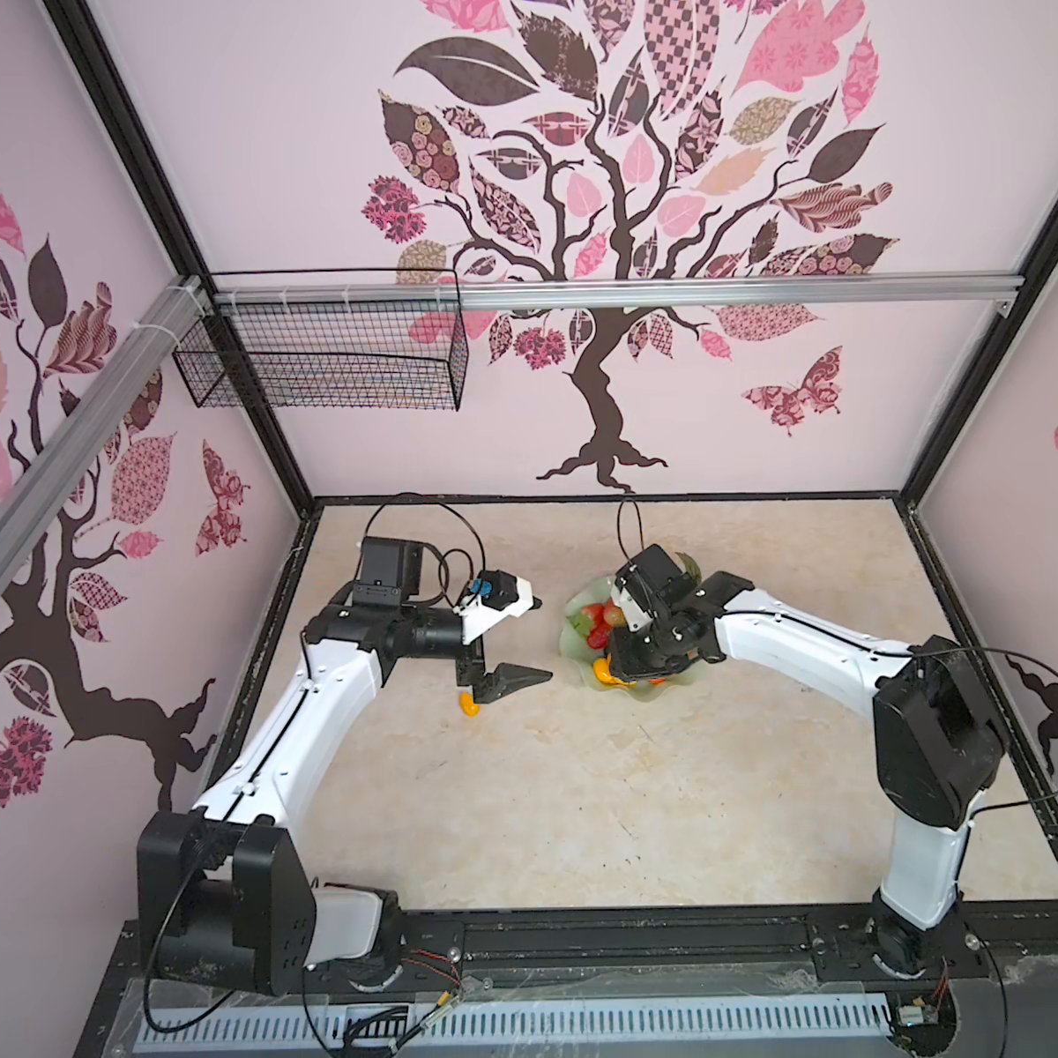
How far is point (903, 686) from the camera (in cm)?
49.3
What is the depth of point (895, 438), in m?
1.215
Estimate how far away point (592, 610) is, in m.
0.993
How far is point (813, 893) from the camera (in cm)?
80.3
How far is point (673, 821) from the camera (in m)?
0.859
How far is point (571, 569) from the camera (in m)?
1.134
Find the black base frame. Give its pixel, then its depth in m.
(1054, 976), 0.743 m
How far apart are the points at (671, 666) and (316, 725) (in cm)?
42.8
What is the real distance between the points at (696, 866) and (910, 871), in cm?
28.9
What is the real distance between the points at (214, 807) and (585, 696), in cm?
59.4
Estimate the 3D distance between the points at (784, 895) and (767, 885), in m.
0.022
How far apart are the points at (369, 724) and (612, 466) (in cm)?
63.1
